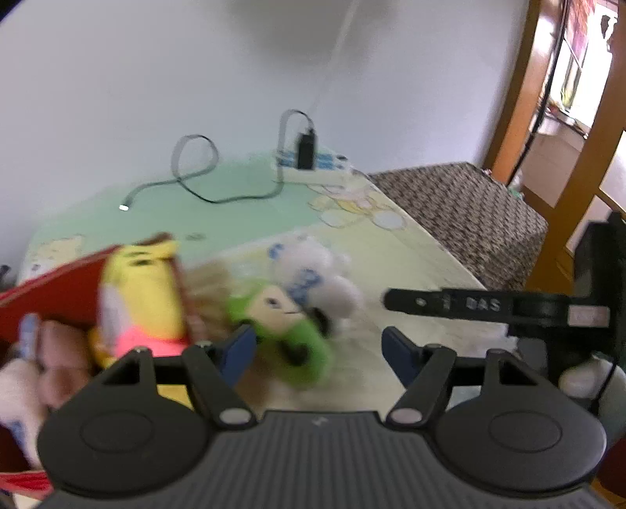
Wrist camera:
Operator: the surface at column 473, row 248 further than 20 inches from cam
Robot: Yes.
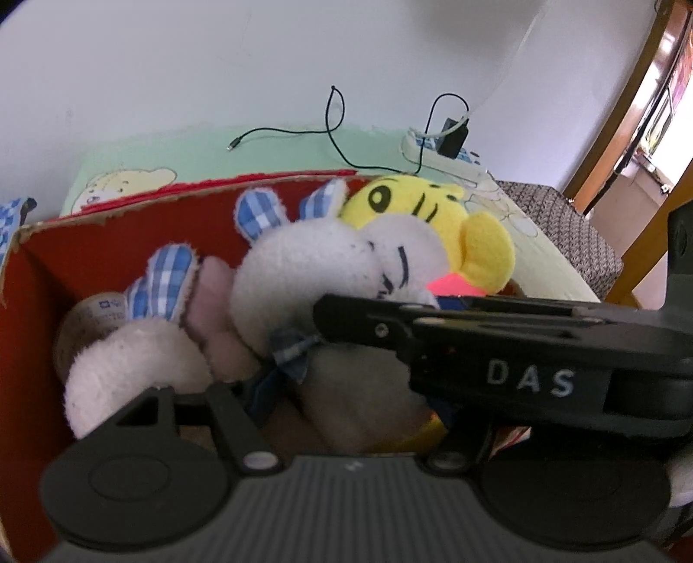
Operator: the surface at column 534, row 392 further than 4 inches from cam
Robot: No.
